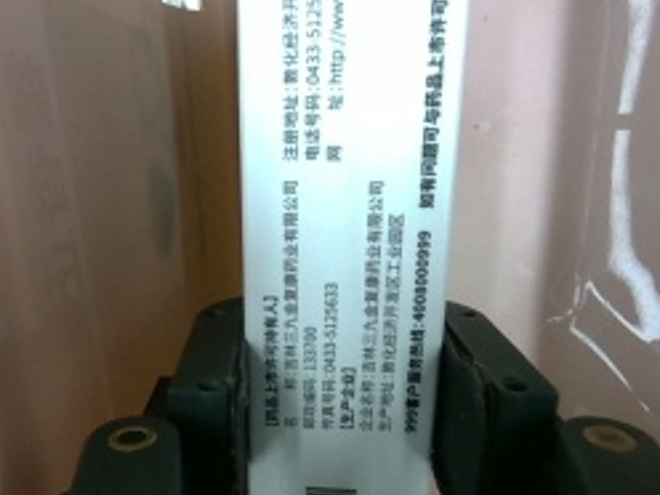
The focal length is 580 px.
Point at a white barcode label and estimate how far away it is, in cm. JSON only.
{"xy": [349, 51], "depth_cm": 6.3}
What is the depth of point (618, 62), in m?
0.152
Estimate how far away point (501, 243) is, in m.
0.170
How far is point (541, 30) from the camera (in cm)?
15.2
